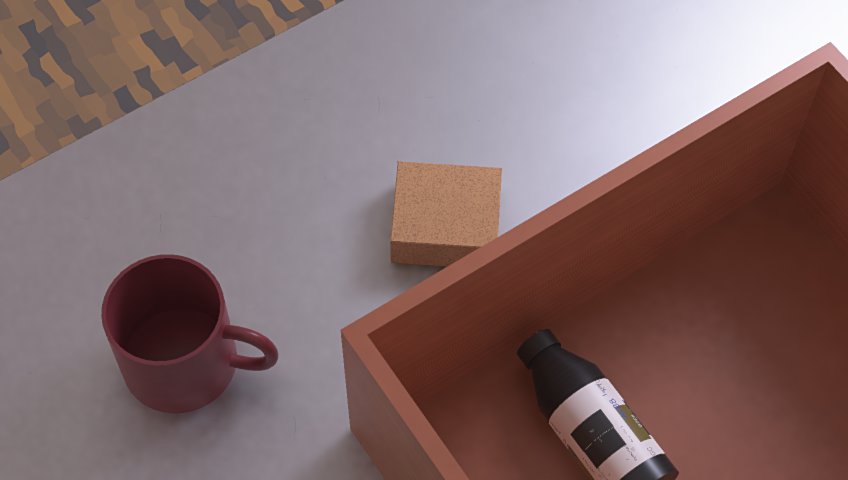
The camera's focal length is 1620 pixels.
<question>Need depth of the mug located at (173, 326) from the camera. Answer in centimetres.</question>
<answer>119.9 cm.</answer>
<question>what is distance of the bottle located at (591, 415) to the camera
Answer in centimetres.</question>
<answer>111.3 cm.</answer>
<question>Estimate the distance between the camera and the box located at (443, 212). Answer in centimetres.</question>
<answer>120.9 cm.</answer>
